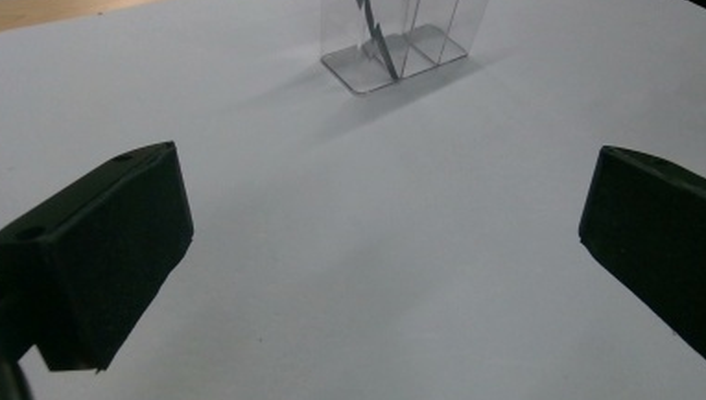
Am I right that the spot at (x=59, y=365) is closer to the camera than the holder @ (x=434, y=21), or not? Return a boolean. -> true
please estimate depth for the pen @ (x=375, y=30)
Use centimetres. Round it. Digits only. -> 27
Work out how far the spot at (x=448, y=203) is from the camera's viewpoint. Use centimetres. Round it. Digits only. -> 25
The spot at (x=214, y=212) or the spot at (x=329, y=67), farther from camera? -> spot at (x=329, y=67)
